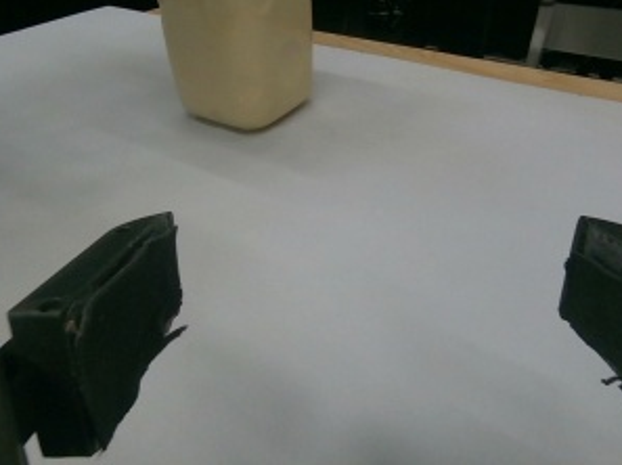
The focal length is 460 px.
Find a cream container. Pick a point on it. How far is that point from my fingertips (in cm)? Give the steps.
Where the fingertips would meet: at (359, 239), depth ≈ 11.2 cm
Cream container: at (237, 42), depth ≈ 27.7 cm
Ahead = object depth − fingertip depth = 27.7 − 11.2 = 16.5 cm
Right of the fingertips ≈ -6.1 cm
Down from the fingertips ≈ -11.0 cm
Straight-line distance = √(ahead² + right² + down²) = √(16.5² + (-6.1)² + (-11.0)²) = 20.7 cm
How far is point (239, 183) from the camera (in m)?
0.27
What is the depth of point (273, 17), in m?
0.28
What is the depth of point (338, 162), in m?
0.29
